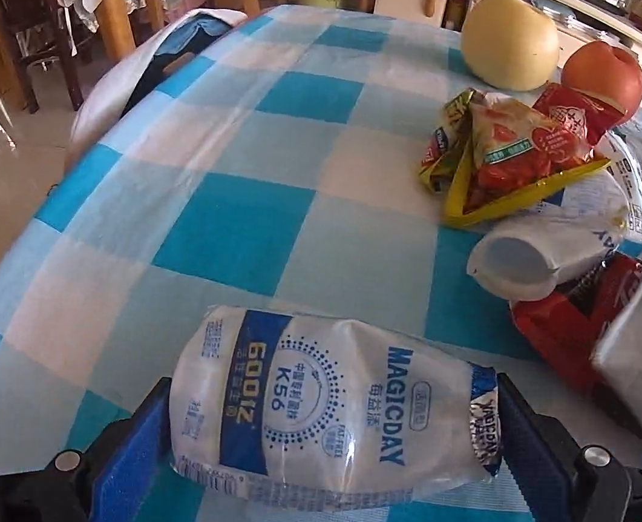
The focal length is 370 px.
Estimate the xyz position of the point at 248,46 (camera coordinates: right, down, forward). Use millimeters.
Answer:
(-61, -175, 264)

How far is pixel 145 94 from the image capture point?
242 mm

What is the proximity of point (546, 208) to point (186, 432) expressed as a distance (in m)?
0.163

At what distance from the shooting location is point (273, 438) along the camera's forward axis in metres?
0.090

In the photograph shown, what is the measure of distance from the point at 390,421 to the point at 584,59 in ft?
1.020

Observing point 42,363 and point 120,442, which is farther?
point 42,363

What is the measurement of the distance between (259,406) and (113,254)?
0.100 metres

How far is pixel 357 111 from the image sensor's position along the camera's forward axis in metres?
0.208

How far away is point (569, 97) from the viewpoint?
0.158 metres

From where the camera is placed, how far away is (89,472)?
0.201 feet

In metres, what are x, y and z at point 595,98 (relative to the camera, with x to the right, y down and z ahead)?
(0.155, -0.096, 0.155)

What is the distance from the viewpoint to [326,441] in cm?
8.8

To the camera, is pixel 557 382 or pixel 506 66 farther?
pixel 506 66

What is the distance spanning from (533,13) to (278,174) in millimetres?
223

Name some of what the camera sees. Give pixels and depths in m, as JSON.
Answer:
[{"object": "red snack wrapper", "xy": [565, 324], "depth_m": 0.113}, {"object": "red apple", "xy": [604, 79], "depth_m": 0.204}, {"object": "worktop", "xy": [238, 234], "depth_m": 0.153}, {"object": "white MAGICDAY pouch", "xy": [335, 409], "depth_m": 0.091}]

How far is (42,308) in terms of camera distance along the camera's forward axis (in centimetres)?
12.8

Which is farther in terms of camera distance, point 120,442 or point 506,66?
point 506,66

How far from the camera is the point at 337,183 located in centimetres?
17.2
